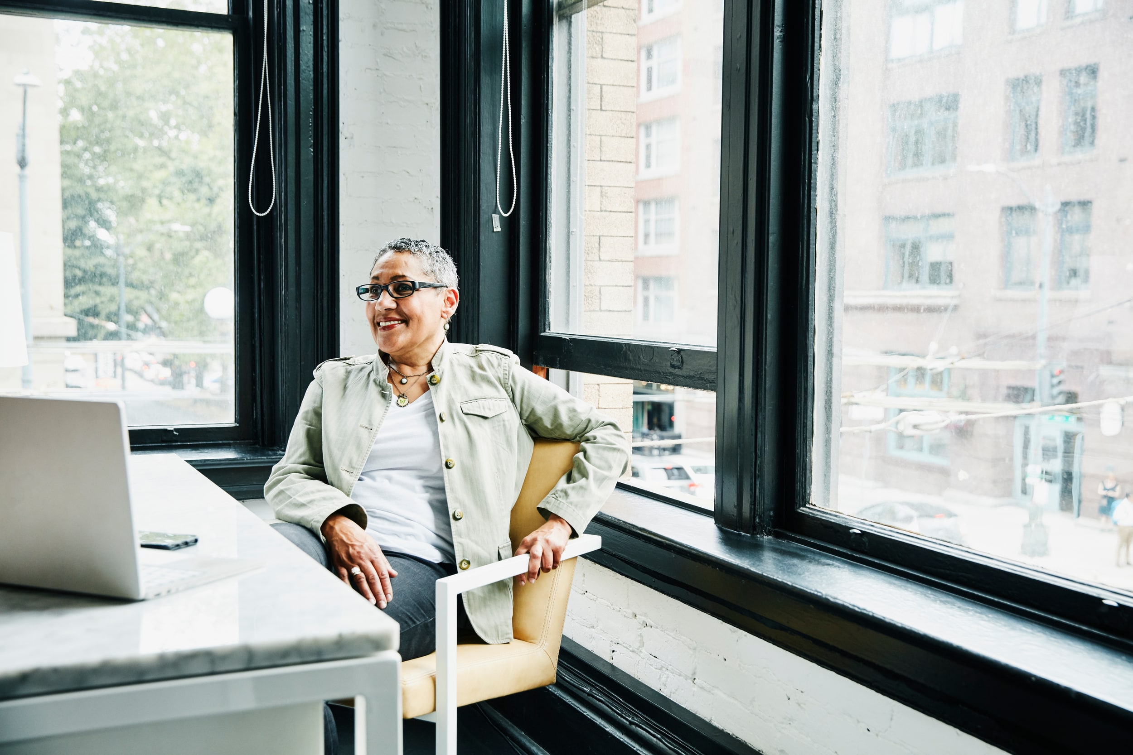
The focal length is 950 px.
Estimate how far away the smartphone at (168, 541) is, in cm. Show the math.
Edge pixels: (138, 538), (197, 542)
Real size across the view: about 8.7 cm
Apparent size = sqrt((197 - 138)^2 + (542 - 538)^2) = 59 px
Distance from the camera = focal length * real size / apparent size = 950 * 8.7 / 59 = 140.1 cm
